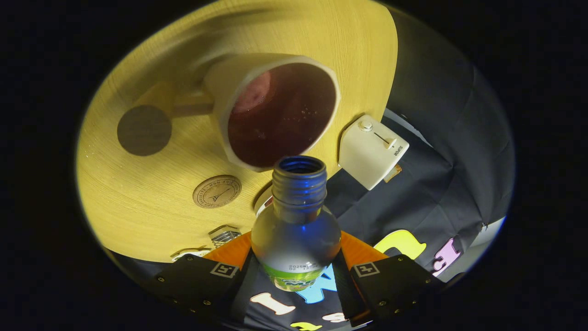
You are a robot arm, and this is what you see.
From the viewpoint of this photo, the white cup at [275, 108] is 0.13 m away.
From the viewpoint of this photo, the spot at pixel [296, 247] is 0.08 m away.
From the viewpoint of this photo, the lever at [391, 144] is 0.29 m away.
